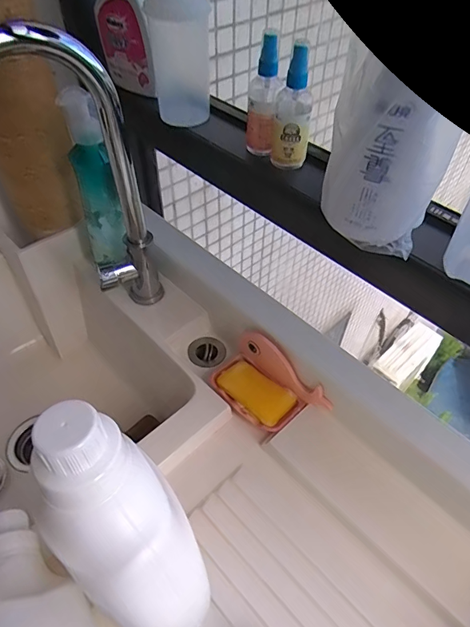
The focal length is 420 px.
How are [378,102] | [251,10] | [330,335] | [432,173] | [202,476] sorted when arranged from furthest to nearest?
1. [330,335]
2. [251,10]
3. [202,476]
4. [432,173]
5. [378,102]

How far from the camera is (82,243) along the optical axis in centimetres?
72.7

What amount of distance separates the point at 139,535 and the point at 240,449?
0.929 feet

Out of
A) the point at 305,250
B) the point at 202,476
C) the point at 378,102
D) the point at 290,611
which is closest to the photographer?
the point at 378,102

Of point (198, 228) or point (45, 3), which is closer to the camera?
point (45, 3)

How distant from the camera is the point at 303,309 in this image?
81.23 inches

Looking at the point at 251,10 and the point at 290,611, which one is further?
the point at 251,10

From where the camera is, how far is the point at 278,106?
0.50 meters

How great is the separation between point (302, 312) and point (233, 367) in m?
1.49

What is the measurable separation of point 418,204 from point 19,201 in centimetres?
60.0

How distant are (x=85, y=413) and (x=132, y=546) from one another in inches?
3.72

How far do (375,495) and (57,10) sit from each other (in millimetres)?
825

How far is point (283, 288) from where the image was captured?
5.912 feet

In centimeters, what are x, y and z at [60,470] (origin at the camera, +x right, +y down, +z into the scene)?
(-10.4, 9.3, 25.1)

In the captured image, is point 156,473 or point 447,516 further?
point 447,516

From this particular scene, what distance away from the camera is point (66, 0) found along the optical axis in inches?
25.82

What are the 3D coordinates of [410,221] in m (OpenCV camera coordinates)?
(0.171, -0.090, 0.413)

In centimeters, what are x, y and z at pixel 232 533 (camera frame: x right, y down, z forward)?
(-0.2, 25.8, 49.6)

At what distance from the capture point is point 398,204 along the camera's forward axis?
397mm

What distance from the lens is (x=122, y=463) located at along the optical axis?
0.896 feet

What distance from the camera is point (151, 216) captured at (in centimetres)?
60.9

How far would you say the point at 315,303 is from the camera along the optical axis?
2151mm

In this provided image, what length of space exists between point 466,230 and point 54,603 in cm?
47.4
